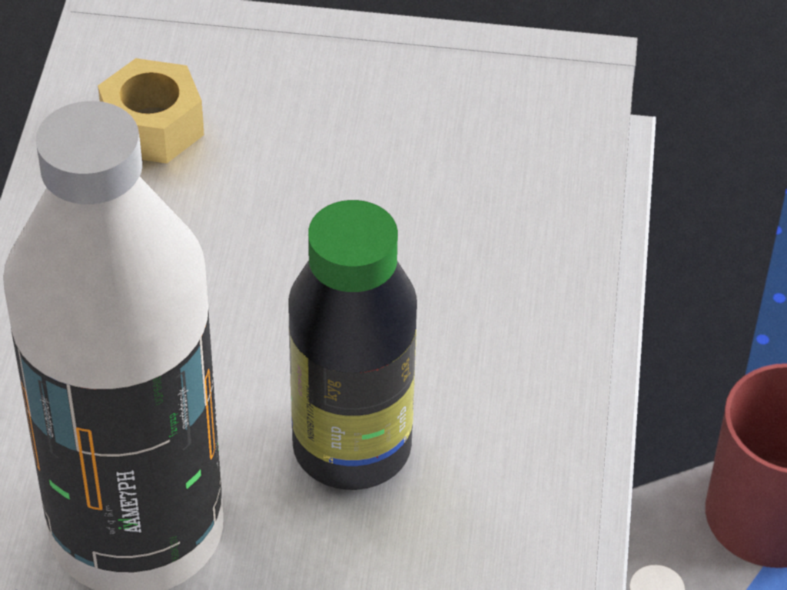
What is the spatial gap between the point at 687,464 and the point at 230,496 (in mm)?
1435

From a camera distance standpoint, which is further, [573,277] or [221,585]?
[573,277]

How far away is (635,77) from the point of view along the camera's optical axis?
5.645 feet

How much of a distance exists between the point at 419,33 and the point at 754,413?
2.017 ft

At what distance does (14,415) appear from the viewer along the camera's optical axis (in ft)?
2.692

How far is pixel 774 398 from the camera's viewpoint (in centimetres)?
148.6

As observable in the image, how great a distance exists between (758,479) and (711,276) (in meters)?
0.559

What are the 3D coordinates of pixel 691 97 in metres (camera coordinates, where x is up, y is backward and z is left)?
(0.160, -1.766, -0.240)

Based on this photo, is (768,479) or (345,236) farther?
(768,479)

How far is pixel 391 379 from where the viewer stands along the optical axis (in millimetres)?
759

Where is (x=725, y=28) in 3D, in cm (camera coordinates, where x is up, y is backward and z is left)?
(20.9, -172.1, -26.1)

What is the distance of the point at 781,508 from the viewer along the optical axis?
1.434 meters

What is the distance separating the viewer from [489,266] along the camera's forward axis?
87.3 centimetres

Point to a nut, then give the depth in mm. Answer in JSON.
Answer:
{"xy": [162, 93], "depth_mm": 922}

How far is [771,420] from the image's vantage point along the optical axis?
59.26 inches

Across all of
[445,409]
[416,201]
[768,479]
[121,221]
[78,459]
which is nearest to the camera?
[121,221]

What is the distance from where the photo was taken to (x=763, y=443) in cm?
152.5

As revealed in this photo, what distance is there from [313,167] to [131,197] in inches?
10.23
